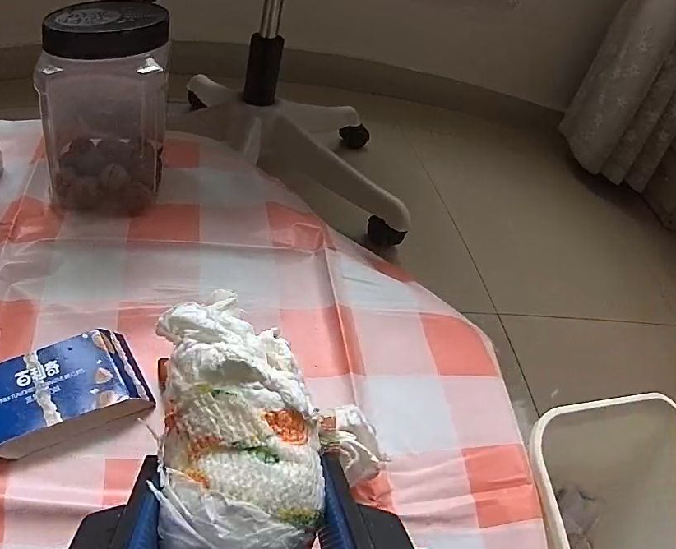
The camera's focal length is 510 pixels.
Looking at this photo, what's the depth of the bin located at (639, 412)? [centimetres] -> Its depth is about 40.5 cm.
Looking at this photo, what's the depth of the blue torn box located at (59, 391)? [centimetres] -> Its depth is about 24.8 cm.
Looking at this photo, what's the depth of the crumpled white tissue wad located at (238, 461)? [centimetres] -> Its depth is about 9.5 cm.
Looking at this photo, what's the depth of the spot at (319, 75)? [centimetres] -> Its depth is about 126.4 cm.
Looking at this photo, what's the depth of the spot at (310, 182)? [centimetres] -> Its depth is about 92.4 cm.
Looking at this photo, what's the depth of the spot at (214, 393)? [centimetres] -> Its depth is about 10.2 cm.
